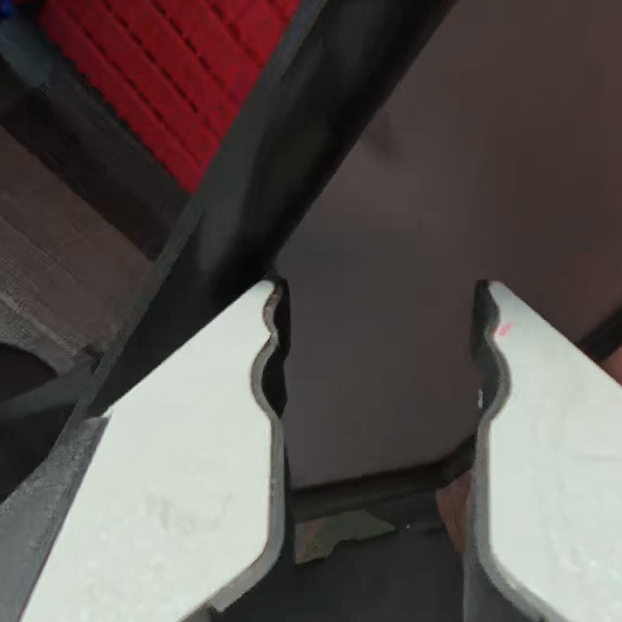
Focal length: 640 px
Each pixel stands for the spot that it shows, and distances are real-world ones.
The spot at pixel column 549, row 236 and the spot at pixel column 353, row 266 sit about 7.1 centimetres from each other.
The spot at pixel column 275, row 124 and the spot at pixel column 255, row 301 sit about 3.2 centimetres from each other.
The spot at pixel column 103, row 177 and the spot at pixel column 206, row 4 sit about 39.4 centimetres from each other.
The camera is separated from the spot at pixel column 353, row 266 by 15.9 centimetres.
